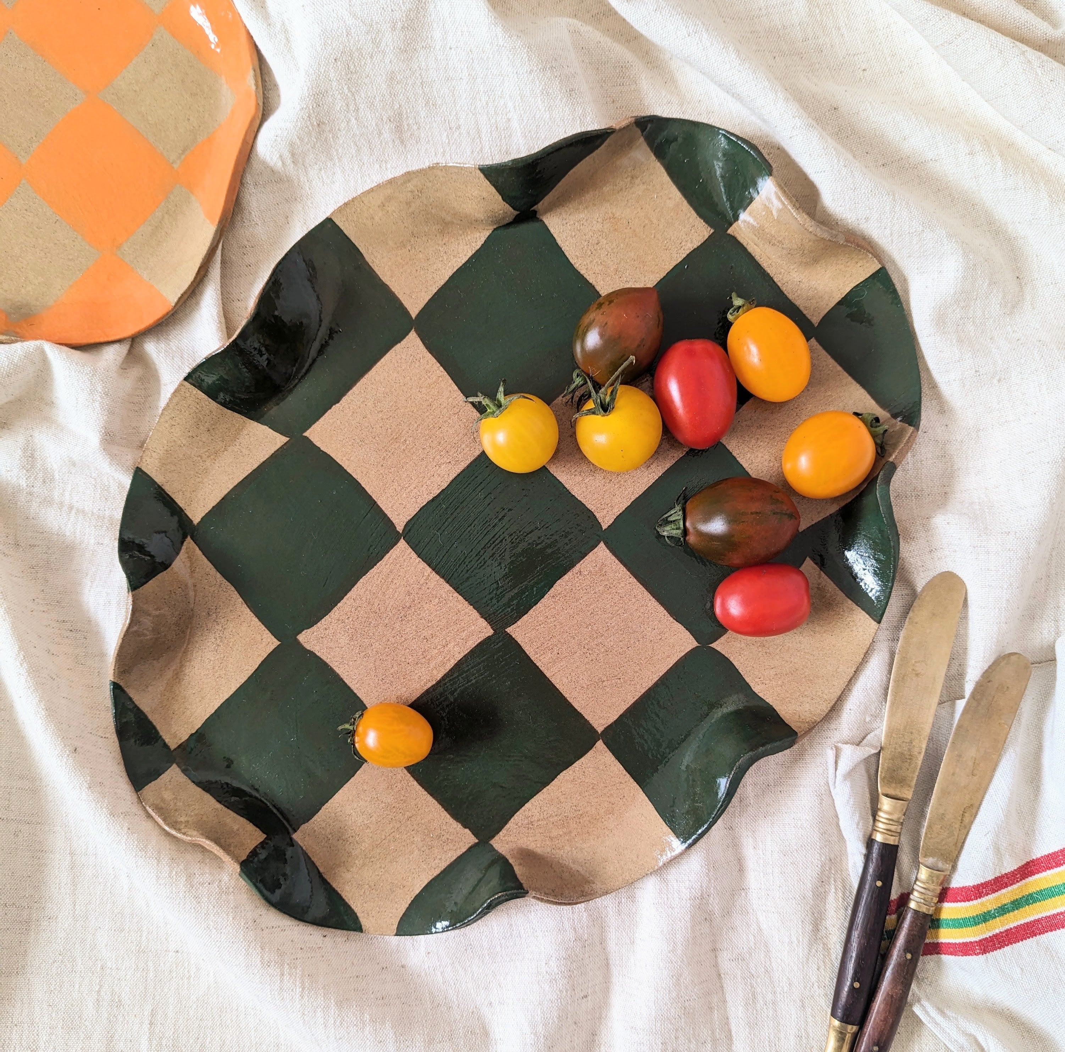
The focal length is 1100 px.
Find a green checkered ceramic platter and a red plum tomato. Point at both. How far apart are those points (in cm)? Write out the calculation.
Green checkered ceramic platter: pixel (476, 558), depth ≈ 46.5 cm
Red plum tomato: pixel (695, 392), depth ≈ 43.1 cm
Offset across the image ≈ 11.0 cm
Depth offset = 46.5 - 43.1 = 3.4 cm
Straight-line distance = sqrt(offset across the image^2 + depth offset^2) = sqrt(11.0^2 + 3.4^2) = 11.5 cm
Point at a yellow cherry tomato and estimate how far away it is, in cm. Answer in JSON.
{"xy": [769, 353], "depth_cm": 43.1}
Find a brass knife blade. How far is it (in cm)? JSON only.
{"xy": [918, 683], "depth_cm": 44.9}
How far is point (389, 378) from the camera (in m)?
0.469
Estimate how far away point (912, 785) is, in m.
0.445
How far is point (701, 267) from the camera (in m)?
0.464
